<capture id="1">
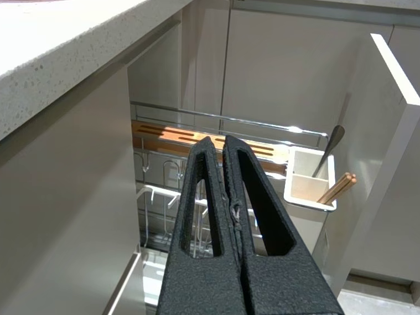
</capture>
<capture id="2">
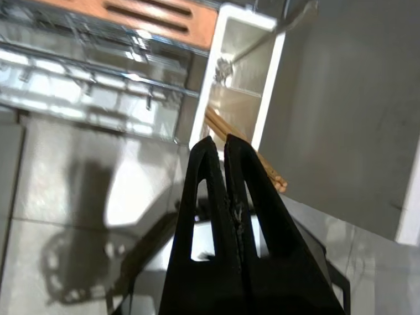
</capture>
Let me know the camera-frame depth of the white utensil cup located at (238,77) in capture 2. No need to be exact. In camera coordinates, the white utensil cup located at (238,77) in capture 2 has a depth of 432 millimetres.
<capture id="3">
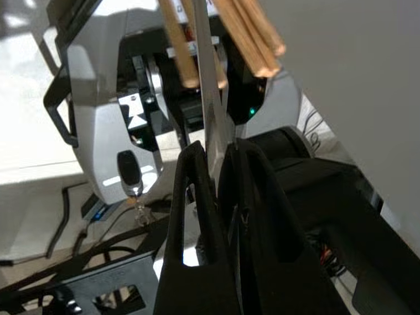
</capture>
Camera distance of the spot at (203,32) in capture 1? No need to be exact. The spot at (203,32) in capture 1 is at a depth of 741 millimetres.
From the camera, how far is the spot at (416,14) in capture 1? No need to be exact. The spot at (416,14) in capture 1 appears at a camera distance of 648 millimetres.
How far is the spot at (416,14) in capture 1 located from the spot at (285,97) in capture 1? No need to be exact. The real-world distance between the spot at (416,14) in capture 1 and the spot at (285,97) in capture 1 is approximately 273 millimetres.
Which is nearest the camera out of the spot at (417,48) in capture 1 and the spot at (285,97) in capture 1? Comparing how far the spot at (417,48) in capture 1 and the spot at (285,97) in capture 1 are from the camera, the nearer is the spot at (417,48) in capture 1.
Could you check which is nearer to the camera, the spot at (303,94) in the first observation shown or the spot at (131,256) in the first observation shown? From the camera's viewpoint, the closer of the spot at (303,94) in the first observation shown and the spot at (131,256) in the first observation shown is the spot at (131,256) in the first observation shown.
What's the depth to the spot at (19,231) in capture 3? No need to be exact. The range from the camera to the spot at (19,231) in capture 3 is 1269 millimetres.
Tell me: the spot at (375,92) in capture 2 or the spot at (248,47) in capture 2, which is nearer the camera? Of the spot at (248,47) in capture 2 and the spot at (375,92) in capture 2, the one nearer the lens is the spot at (375,92) in capture 2.
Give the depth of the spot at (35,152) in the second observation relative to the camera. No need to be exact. Measured from the camera, the spot at (35,152) in the second observation is 859 millimetres away.
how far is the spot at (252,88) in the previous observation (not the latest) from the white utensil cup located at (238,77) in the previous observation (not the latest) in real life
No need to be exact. From the white utensil cup located at (238,77) in the previous observation (not the latest) to the spot at (252,88) in the previous observation (not the latest) it is 30 millimetres.
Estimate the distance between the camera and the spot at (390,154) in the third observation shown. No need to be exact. The photo places the spot at (390,154) in the third observation shown at a depth of 158 millimetres.
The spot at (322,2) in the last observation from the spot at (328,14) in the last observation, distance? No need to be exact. A string stretched from the spot at (322,2) in the last observation to the spot at (328,14) in the last observation would measure 8 millimetres.
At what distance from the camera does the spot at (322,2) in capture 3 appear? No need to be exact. The range from the camera to the spot at (322,2) in capture 3 is 185 millimetres.
